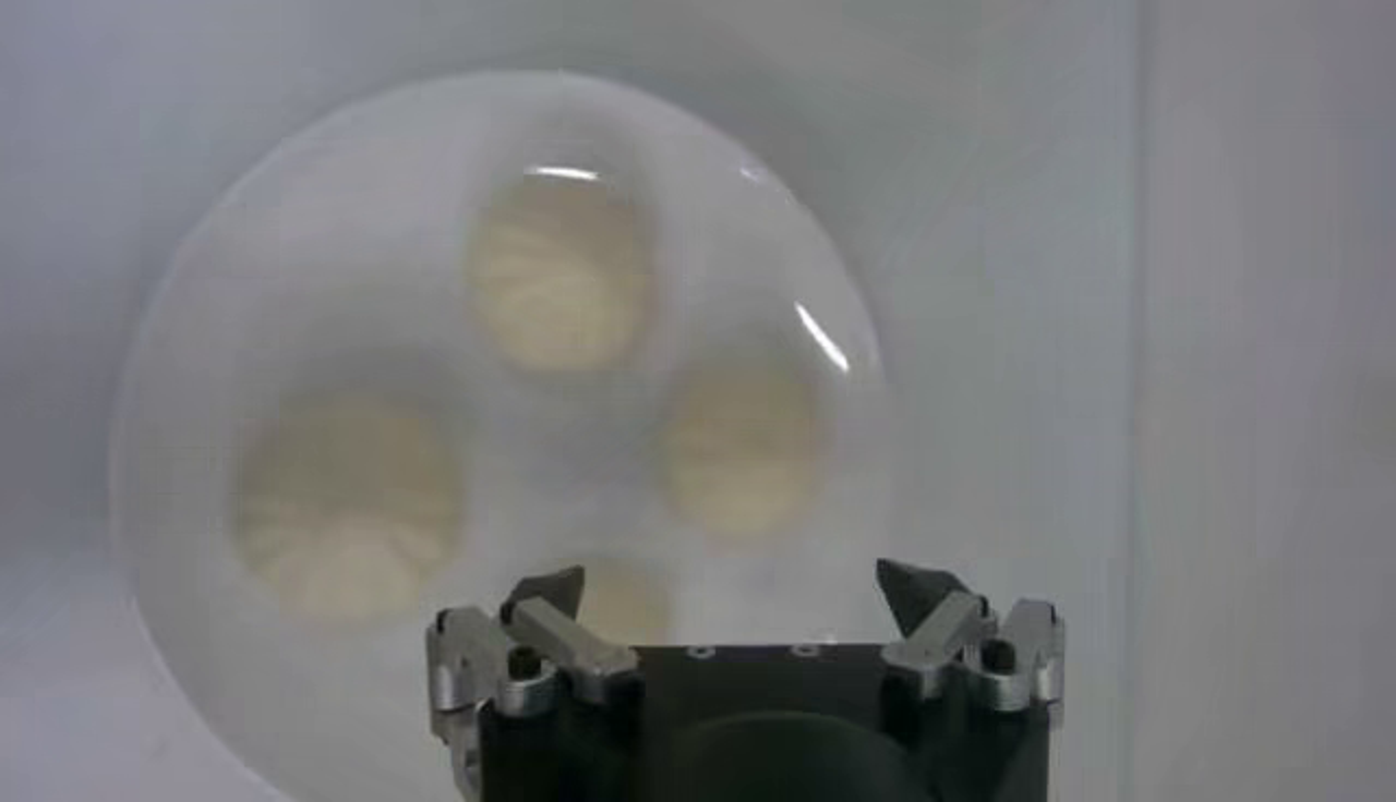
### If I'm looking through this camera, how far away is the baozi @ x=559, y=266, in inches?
12.0

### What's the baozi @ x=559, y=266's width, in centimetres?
7.9

